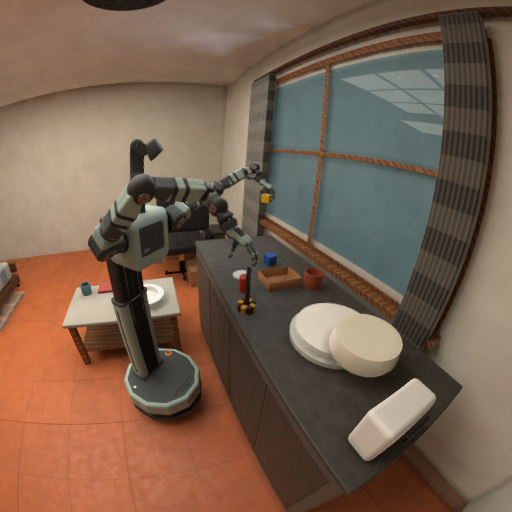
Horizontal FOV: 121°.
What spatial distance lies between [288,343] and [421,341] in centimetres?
68.4

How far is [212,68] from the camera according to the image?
255.0 centimetres

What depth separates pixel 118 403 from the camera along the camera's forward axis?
1304 millimetres

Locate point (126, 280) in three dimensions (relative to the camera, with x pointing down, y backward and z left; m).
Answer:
(0.120, -1.065, 0.635)

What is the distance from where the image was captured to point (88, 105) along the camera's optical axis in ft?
8.653

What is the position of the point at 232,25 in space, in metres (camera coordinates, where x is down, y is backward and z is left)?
(-2.007, -1.416, 0.205)

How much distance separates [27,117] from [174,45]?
2.893 metres

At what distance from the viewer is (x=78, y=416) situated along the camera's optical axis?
1.098 m

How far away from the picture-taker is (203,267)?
5.405 feet

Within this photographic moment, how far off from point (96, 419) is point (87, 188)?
3.462 meters

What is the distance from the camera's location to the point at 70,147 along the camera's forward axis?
2.788 metres

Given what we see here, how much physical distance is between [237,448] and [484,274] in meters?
1.629

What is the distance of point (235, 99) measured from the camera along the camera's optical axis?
3153 mm

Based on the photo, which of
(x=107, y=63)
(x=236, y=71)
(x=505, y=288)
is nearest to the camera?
(x=505, y=288)

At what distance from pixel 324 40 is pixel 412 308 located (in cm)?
200.9

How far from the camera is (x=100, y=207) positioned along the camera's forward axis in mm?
3409

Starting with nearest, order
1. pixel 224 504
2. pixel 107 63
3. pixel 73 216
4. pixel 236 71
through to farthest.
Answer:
pixel 224 504, pixel 107 63, pixel 236 71, pixel 73 216

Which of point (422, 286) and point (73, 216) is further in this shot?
point (73, 216)

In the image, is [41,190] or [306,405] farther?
[41,190]

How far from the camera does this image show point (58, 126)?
8.336ft

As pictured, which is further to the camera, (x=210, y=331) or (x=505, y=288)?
(x=210, y=331)

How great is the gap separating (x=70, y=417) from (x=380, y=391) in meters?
1.899

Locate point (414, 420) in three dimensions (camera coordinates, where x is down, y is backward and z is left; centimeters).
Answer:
(41.3, -41.4, -39.8)
